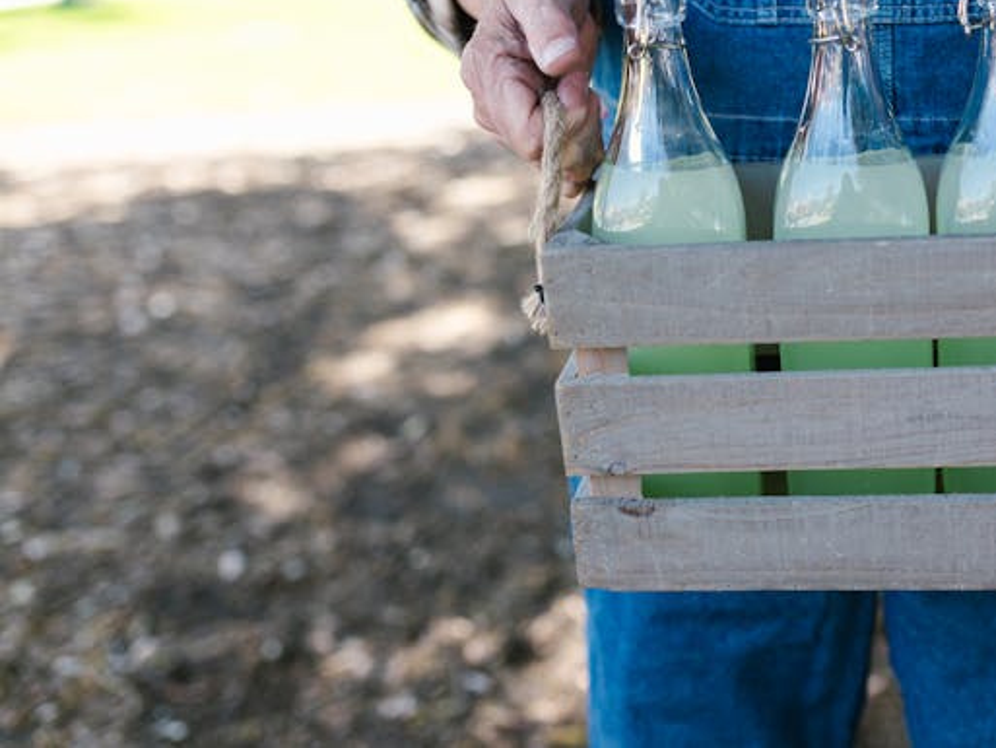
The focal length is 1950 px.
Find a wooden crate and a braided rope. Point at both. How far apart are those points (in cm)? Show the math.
Wooden crate: at (874, 401), depth ≈ 101.9 cm
Braided rope: at (546, 204), depth ≈ 103.5 cm
Gap across the image ≈ 20.1 cm
Depth gap = 103.5 - 101.9 = 1.6 cm
Distance = √(gap across the image² + depth gap²) = √(20.1² + 1.6²) = 20.2 cm
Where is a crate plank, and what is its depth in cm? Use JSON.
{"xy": [874, 280], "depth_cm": 99.6}
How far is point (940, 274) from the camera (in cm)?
99.0
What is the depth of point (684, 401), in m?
1.023
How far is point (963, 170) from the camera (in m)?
1.117
